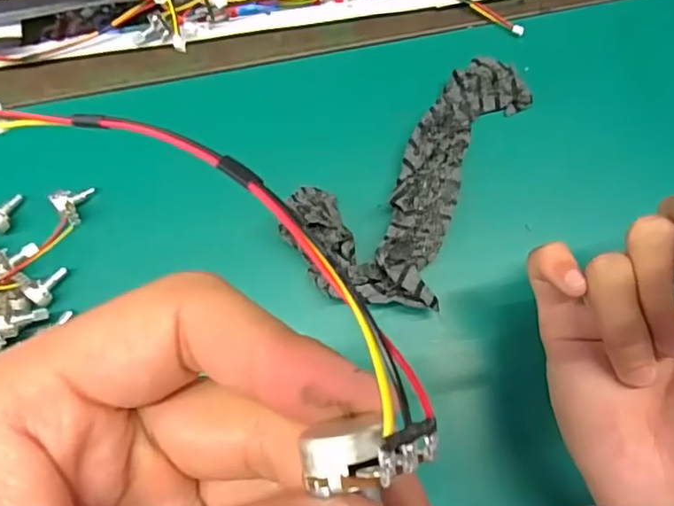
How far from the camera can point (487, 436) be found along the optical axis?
1.171ft

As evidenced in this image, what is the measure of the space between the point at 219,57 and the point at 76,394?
0.31 m

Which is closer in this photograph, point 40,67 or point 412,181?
point 412,181

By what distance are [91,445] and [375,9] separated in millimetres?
344

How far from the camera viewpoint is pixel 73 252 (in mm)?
342

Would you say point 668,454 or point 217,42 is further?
point 217,42

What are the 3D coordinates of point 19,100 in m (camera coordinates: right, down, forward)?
(-0.202, -0.097, 0.370)

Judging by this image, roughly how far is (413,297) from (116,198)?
0.20 m

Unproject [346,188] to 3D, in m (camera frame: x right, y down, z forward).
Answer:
(0.008, -0.049, 0.428)

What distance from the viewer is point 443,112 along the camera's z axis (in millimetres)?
340

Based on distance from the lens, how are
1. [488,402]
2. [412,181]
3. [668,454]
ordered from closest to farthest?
1. [668,454]
2. [412,181]
3. [488,402]

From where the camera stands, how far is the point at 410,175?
0.33 m

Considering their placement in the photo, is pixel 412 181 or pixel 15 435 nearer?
pixel 15 435

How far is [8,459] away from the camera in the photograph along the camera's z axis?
0.10 metres

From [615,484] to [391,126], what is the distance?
0.922 ft

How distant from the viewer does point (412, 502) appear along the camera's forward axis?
3.62 inches

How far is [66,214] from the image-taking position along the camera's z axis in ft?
1.10

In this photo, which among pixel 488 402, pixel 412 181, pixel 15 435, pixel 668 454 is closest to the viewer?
pixel 15 435

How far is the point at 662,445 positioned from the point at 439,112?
0.22m

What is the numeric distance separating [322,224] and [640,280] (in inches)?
6.44

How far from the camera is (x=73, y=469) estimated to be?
0.10m

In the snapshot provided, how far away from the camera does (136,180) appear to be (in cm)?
36.5

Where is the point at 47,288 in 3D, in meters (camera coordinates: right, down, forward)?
(-0.164, 0.020, 0.329)
